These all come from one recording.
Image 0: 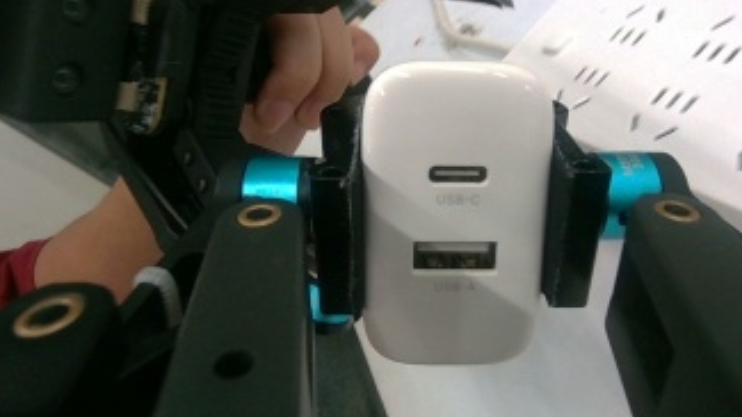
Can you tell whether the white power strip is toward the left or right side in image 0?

Right.

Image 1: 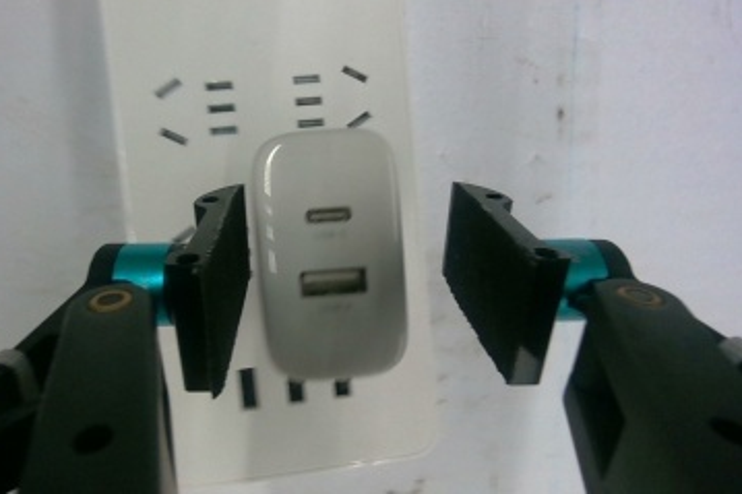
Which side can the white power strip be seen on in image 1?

Left.

